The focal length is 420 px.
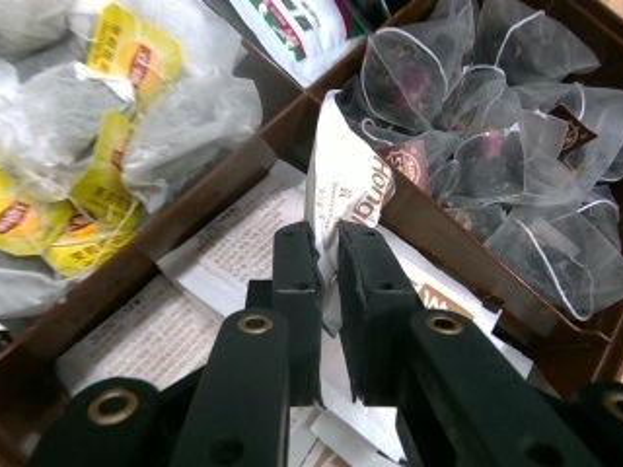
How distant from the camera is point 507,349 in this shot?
0.160 metres

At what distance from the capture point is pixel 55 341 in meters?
0.117

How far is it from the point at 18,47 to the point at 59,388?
11.0 centimetres

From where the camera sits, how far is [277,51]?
5.68 inches

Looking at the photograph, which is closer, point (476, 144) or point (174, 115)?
point (174, 115)

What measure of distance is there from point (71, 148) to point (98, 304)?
47mm

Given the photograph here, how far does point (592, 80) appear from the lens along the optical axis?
0.642 ft

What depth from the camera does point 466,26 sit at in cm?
18.3

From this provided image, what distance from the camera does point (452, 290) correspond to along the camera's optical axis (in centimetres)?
15.3

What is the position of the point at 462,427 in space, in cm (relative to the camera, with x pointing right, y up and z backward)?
(1.9, -2.4, -5.4)

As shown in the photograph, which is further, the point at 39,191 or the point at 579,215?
the point at 579,215

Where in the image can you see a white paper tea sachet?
(343, 185)

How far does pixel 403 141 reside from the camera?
0.173 m

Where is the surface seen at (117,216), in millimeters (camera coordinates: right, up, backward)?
(-61, 5, -129)

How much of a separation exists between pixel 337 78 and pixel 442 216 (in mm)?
65

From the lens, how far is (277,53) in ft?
0.473

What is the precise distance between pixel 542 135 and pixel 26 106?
0.173 metres

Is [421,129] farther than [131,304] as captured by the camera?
Yes
